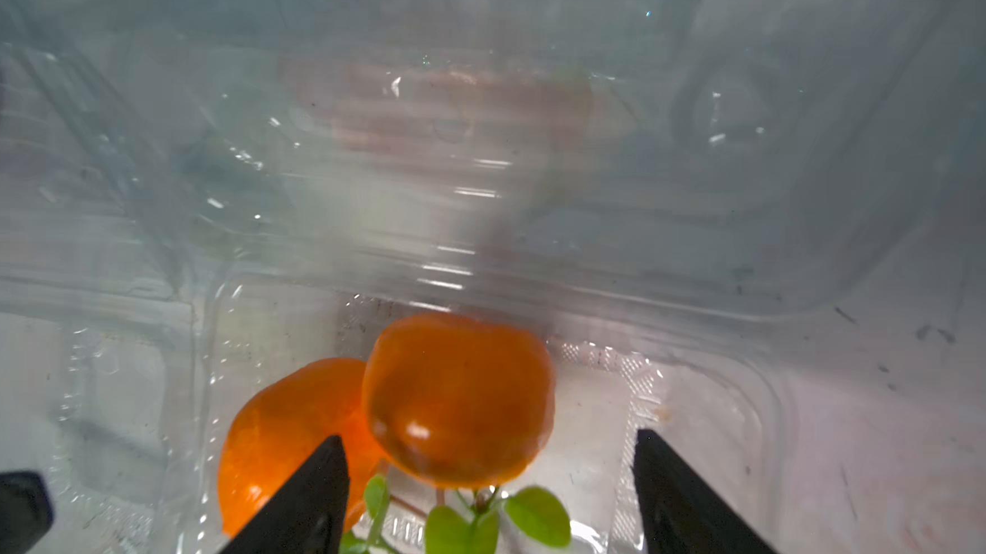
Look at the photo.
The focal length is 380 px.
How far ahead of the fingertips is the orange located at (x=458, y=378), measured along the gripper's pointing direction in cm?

1.9 cm

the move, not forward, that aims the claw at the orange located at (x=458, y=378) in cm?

left by 0.7 cm, up by 0.3 cm

